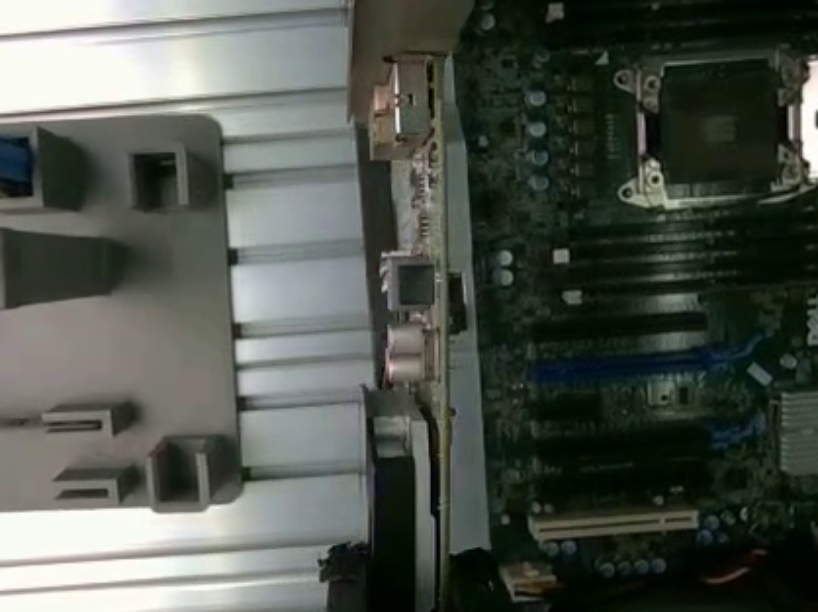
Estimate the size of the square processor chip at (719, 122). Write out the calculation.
True size ≈ 6.1 cm
Opposite edges: (660, 122), (781, 122)
Size in the image = 781 - 660 = 121 px
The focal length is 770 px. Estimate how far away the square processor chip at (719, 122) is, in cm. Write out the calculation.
Distance from the camera = focal length × true size / size in the image = 770 × 6.1 / 121 = 38.8 cm
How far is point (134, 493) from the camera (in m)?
0.419
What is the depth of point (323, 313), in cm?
41.5
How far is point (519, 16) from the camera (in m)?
0.376
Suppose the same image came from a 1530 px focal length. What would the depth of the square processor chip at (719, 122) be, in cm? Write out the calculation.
Distance from the camera = focal length × true size / size in the image = 1530 × 6.1 / 121 = 77.1 cm
